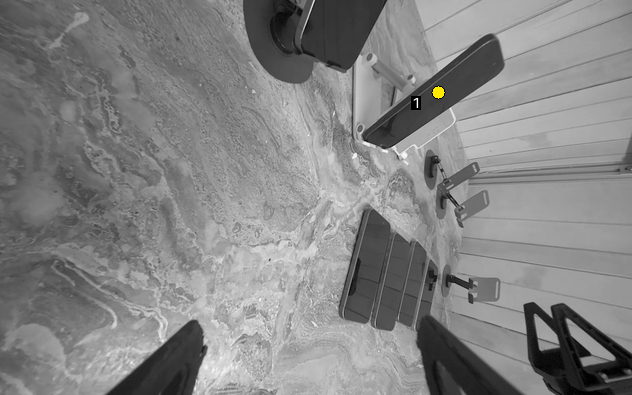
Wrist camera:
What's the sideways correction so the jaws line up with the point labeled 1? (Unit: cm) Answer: Right 14.3 cm.
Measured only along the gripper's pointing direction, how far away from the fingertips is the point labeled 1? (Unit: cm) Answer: 20.3 cm.
